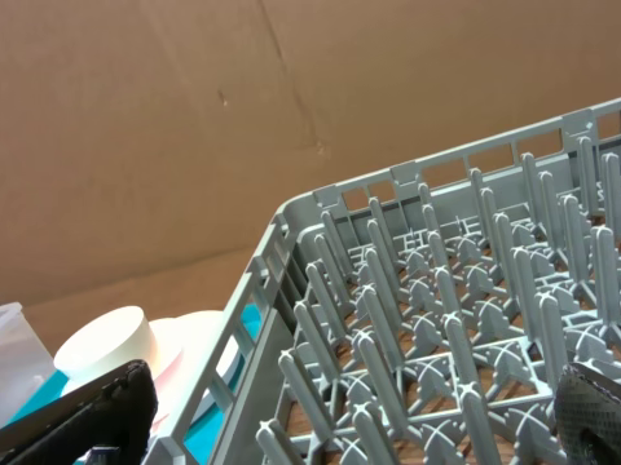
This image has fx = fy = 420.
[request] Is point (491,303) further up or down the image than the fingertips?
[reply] up
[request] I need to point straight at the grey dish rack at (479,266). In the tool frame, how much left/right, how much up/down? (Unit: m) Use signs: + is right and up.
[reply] +0.11, -0.11
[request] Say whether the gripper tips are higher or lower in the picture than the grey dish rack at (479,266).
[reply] lower
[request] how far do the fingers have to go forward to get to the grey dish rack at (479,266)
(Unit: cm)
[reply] 25
